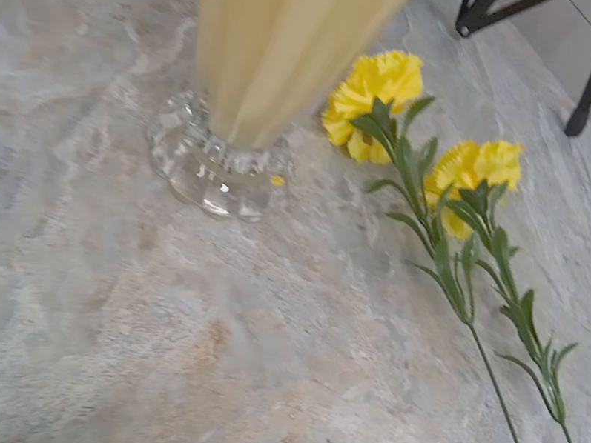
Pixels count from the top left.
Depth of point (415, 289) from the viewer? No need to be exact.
Maybe 12 inches.

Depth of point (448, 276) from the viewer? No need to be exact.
Maybe 12 inches.

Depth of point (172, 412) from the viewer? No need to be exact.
Maybe 8 inches.

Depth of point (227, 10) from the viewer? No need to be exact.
Maybe 9 inches.

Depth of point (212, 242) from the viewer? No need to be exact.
Maybe 11 inches.

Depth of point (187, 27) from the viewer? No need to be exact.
Maybe 14 inches.

